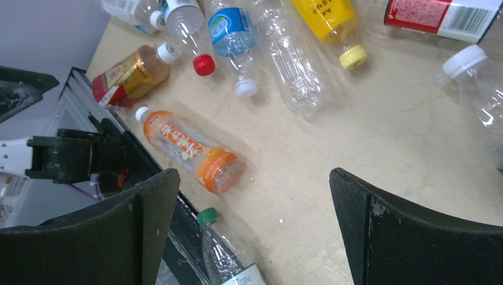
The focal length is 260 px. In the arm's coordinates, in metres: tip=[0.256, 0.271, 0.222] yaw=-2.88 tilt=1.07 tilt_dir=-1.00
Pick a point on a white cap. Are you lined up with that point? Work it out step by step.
White cap: at (470, 56)
Spot straight below the gripper: (332, 171)
Gap right in the picture ~ 0.140 m
Gap up in the picture ~ 0.106 m
Picture right, in the arm's axes = (cos(yaw), sin(yaw)) = (cos(-2.88), sin(-2.88)) = (-0.966, -0.259)
Picture up, in the arm's axes = (-sin(yaw), cos(yaw)) = (0.259, -0.966)
Move = gap right * picture right + gap up * picture up = 0.140 * (-0.966, -0.259) + 0.106 * (0.259, -0.966) = (-0.108, -0.139) m
New position = tip + move = (0.256, 0.271) + (-0.108, -0.139) = (0.148, 0.132) m
Distance to move = sqrt((-0.108)**2 + (-0.139)**2) = 0.176 m
Lined up (within 0.02 m)? 0.176 >= 0.02, so no
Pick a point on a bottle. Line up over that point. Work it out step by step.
Bottle: at (231, 266)
Spot straight below the gripper: (332, 171)
Gap right in the picture ~ -0.127 m
Gap up in the picture ~ -0.127 m
Picture right, in the arm's axes = (cos(yaw), sin(yaw)) = (cos(-2.88), sin(-2.88)) = (-0.966, -0.259)
Picture up, in the arm's axes = (-sin(yaw), cos(yaw)) = (0.259, -0.966)
Move = gap right * picture right + gap up * picture up = -0.127 * (-0.966, -0.259) + (-0.127) * (0.259, -0.966) = (0.090, 0.156) m
New position = tip + move = (0.256, 0.271) + (0.090, 0.156) = (0.346, 0.427) m
Distance to move = sqrt(0.090**2 + 0.156**2) = 0.180 m
Lined up to begin with (within 0.02 m)? 0.180 >= 0.02, so no
